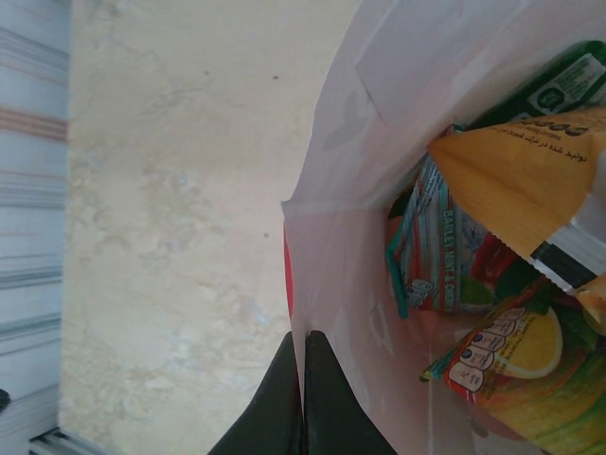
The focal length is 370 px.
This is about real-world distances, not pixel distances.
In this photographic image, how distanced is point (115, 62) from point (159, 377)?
0.40 m

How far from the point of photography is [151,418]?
1.482 feet

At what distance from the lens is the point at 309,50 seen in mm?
356

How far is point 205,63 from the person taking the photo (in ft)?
1.35

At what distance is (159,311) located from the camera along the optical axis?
444mm

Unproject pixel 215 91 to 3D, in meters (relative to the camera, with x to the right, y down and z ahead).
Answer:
(-0.093, -0.146, 0.406)

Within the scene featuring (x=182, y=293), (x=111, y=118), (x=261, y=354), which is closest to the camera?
(x=261, y=354)

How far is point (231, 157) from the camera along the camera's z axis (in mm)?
397

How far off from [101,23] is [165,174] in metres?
0.24

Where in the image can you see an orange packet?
[516, 175]

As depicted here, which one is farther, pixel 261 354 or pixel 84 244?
pixel 84 244

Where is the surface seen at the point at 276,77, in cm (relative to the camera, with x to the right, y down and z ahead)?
(-2.5, -14.8, 37.2)

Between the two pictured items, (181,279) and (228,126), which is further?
(181,279)

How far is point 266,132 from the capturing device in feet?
1.24

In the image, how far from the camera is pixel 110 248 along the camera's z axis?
0.48 m

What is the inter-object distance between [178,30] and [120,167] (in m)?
0.18

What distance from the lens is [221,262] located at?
40.3 cm

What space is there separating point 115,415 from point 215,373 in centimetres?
18.4
